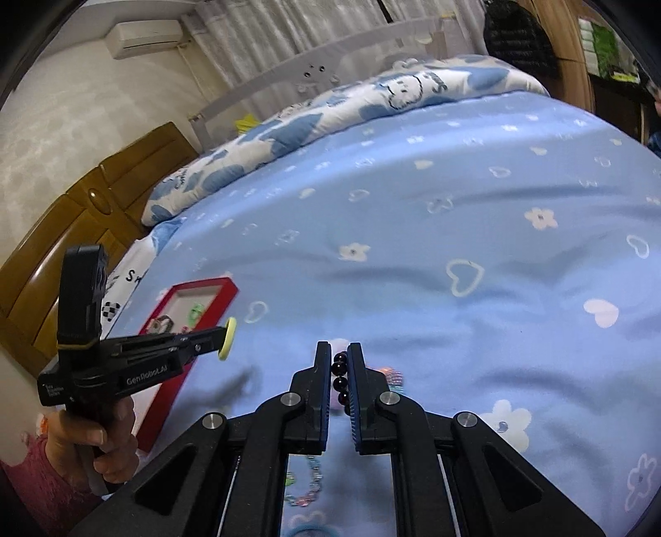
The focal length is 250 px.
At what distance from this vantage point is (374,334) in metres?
0.217

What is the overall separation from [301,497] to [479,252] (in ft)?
0.883

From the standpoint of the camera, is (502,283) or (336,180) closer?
(502,283)

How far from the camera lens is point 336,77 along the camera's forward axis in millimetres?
1120

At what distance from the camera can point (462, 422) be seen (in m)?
0.060

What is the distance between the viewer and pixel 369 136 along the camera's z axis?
648mm

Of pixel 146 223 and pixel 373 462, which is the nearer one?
pixel 373 462

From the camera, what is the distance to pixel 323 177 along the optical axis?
21.22 inches

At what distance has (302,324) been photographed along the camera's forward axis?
263 mm

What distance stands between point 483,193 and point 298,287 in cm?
27.8

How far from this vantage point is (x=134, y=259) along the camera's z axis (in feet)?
2.359

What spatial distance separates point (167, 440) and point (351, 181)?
0.510 m

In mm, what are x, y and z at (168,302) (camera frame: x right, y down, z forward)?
(-338, 38, 437)

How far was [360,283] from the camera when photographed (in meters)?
0.269

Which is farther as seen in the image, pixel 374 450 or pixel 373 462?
pixel 373 462

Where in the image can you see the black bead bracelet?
[339,374]

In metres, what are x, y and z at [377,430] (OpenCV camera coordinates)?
(0.013, 0.043, 0.065)

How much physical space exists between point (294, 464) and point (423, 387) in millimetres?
114
